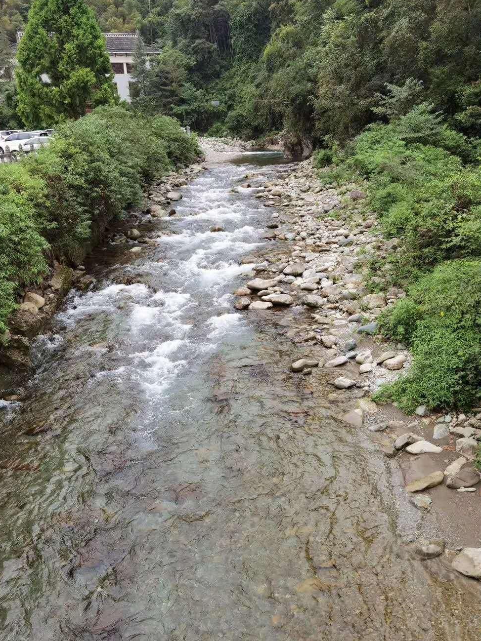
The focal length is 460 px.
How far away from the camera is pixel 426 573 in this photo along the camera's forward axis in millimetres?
4023

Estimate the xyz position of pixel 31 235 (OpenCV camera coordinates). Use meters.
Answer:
(-3.82, -1.54, 8.36)

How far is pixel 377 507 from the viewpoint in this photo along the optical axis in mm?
4785

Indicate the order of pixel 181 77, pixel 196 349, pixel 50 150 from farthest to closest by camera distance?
1. pixel 181 77
2. pixel 50 150
3. pixel 196 349

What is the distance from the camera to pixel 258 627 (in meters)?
3.75

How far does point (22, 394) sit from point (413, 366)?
19.8 feet

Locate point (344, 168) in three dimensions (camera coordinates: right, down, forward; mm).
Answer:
(4167, -6061, 18399)

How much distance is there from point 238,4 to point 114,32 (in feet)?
51.7

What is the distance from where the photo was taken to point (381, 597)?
3870mm

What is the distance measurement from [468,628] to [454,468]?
1.74m

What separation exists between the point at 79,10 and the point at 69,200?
67.5 ft

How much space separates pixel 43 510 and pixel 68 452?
0.94m

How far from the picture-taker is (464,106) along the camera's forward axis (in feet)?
52.0

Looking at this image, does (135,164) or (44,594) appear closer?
(44,594)

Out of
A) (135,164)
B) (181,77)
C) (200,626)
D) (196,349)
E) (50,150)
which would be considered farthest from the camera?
(181,77)

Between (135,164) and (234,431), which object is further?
(135,164)

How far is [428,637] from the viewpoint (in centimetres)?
353

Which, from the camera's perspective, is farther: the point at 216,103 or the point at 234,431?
the point at 216,103

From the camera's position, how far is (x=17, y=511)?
515 centimetres

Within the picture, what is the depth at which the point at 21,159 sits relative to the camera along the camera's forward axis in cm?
1215

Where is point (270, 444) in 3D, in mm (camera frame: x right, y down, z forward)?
(391, 1610, 5869)

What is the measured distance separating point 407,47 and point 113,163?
12077 millimetres

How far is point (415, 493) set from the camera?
16.0 feet
